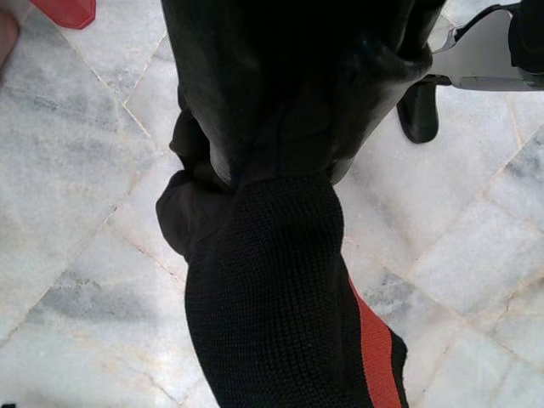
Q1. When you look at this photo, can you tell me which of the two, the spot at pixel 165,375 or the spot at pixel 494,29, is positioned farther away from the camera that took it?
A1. the spot at pixel 165,375

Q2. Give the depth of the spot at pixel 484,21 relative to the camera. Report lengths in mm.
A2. 375 millimetres

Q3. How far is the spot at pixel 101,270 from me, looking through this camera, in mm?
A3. 590 millimetres

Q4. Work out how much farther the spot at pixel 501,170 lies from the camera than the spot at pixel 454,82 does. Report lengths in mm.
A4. 188 millimetres

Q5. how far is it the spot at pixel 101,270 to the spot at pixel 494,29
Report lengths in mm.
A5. 658 millimetres

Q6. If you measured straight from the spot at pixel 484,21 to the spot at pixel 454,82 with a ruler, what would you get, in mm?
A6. 96 millimetres

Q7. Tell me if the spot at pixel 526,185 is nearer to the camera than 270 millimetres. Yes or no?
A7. no

